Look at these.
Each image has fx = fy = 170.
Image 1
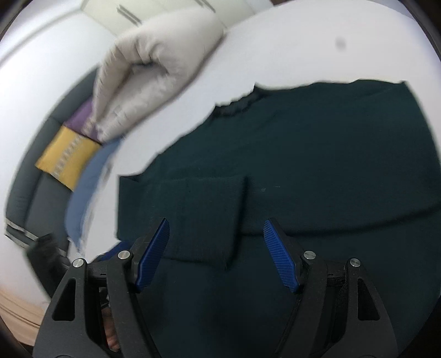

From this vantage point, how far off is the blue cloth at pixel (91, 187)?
Approx. 0.759 metres
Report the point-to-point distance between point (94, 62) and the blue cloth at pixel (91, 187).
Approx. 1.780 metres
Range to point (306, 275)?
Approx. 0.062 metres
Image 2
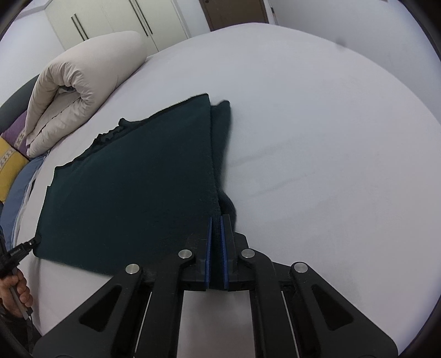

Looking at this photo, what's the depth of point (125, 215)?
Approx. 0.172 metres
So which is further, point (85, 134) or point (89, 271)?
Point (85, 134)
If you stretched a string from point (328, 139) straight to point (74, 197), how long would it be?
Approx. 0.406 metres
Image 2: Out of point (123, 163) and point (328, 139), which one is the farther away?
Point (123, 163)
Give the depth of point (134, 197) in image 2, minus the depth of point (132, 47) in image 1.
-0.252 metres
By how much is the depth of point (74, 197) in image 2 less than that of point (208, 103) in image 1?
0.163 metres
